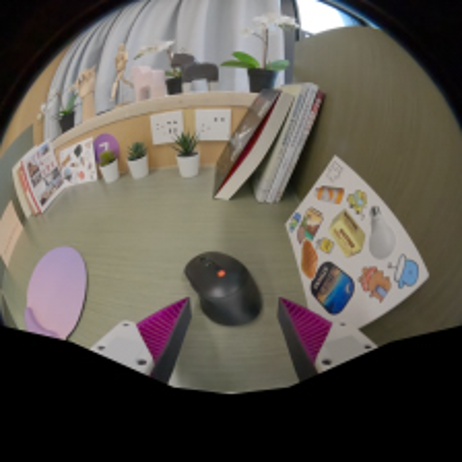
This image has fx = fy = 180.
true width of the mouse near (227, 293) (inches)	2.5
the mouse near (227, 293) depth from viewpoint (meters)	0.183
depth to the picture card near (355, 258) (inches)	6.2
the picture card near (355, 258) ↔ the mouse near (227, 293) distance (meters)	0.144
